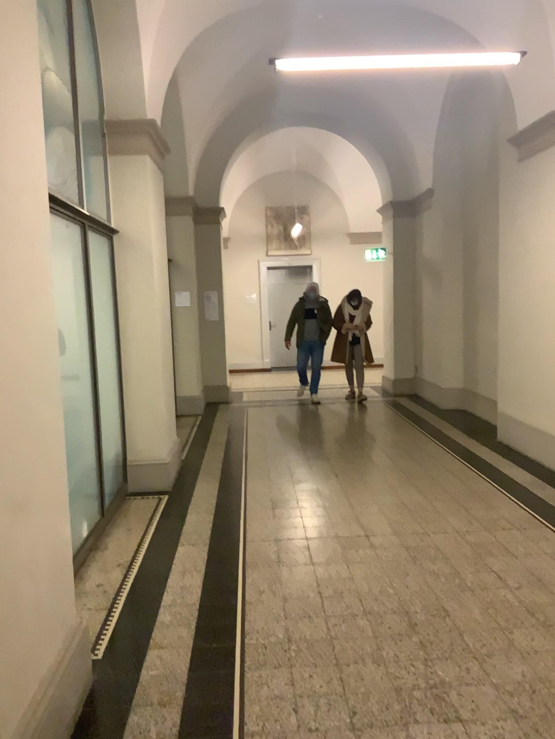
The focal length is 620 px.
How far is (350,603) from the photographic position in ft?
10.4

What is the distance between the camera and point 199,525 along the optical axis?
4.30 m

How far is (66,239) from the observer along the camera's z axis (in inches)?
149

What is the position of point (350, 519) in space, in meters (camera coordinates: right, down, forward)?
(0.51, 1.11, 4.31)

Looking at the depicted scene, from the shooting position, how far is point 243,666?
2.66m

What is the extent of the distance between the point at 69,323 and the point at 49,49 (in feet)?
5.25

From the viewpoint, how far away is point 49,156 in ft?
12.4

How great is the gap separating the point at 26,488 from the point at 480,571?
101 inches

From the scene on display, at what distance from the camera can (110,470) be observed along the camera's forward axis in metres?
4.86

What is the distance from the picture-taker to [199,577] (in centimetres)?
351

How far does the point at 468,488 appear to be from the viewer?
191 inches

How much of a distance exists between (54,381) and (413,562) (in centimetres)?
242

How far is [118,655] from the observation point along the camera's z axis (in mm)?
2754

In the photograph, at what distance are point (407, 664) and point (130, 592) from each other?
1.54m

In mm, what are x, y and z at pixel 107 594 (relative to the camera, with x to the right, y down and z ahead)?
(-913, 1259, 3322)

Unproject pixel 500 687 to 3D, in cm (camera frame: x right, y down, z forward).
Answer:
(89, 130, 245)

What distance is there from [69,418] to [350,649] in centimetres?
216
